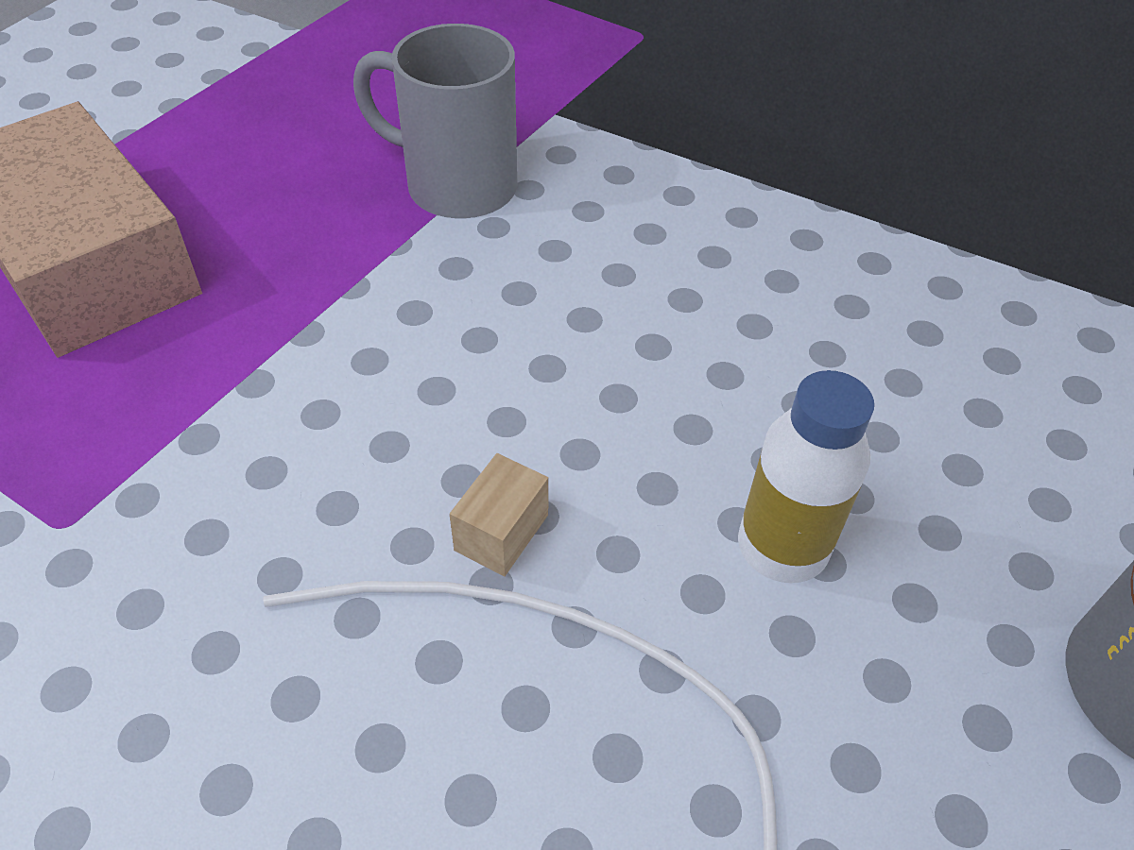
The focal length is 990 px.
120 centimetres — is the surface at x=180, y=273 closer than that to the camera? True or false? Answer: True.
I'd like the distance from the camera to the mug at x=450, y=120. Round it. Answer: 56 centimetres.
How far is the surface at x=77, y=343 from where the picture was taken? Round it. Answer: 53 centimetres.
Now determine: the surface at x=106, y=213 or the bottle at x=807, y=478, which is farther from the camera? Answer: The surface at x=106, y=213.
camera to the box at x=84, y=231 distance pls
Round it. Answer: 51 centimetres.
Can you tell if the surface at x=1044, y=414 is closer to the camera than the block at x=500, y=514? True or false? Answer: False.
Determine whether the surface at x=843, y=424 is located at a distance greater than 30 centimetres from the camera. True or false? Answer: True.
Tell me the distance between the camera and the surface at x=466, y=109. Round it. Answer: 55 centimetres.
